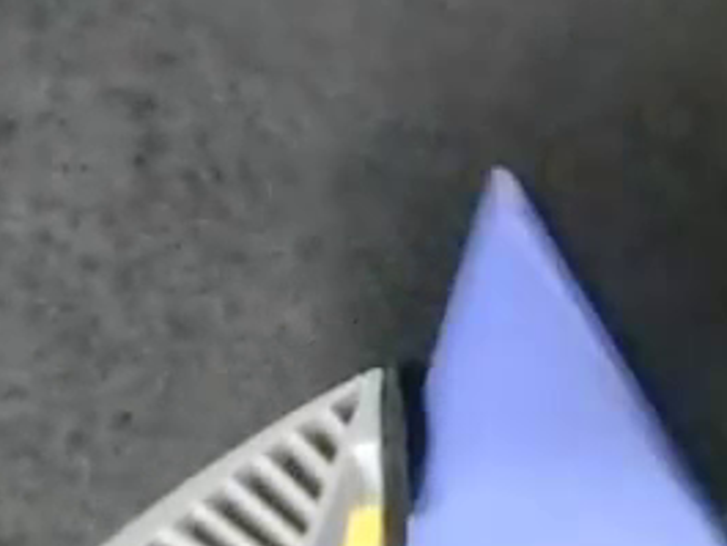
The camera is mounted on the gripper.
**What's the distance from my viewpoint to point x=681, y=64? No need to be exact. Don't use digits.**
one hundred one millimetres

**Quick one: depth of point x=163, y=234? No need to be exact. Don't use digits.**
one hundred twelve millimetres

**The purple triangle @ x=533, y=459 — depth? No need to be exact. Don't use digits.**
one hundred twenty-one millimetres

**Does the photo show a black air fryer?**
no

